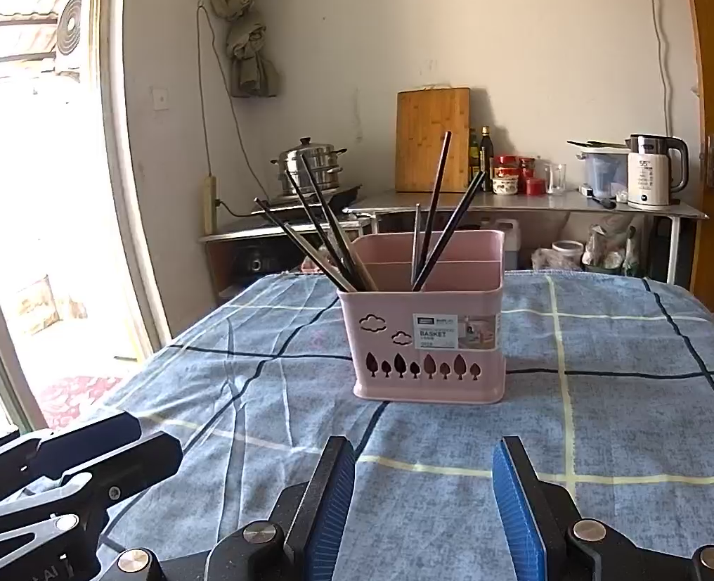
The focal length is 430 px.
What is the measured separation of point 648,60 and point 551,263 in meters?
0.98

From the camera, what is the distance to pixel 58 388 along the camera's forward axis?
2.12 metres

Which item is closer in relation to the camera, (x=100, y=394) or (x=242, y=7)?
(x=242, y=7)

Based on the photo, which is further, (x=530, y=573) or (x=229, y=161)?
(x=229, y=161)

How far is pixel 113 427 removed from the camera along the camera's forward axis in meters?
0.17

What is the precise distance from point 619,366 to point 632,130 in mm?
1483

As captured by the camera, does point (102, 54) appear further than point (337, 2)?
No

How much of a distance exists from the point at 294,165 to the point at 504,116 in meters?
0.85

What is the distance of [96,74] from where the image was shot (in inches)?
49.06

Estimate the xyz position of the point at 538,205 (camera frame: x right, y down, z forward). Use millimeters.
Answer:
(557, -277, 1254)

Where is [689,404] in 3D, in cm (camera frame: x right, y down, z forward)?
(29.7, 9.6, 29.6)

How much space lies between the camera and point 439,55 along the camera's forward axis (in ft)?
5.27

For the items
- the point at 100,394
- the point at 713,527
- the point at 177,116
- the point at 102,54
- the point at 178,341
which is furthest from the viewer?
the point at 100,394

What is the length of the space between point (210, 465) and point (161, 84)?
158.2 centimetres

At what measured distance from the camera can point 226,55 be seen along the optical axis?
5.603ft

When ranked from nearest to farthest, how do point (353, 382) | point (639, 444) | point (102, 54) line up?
point (639, 444) < point (353, 382) < point (102, 54)

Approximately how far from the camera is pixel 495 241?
41.1 centimetres

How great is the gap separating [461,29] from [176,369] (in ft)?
5.52

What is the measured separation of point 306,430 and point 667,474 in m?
0.31

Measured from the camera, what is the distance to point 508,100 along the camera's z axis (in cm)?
156.2

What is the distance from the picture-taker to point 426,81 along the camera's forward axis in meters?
1.66

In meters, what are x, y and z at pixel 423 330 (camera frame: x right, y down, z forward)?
(0.058, 0.035, 0.375)

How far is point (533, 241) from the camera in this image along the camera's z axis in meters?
1.67
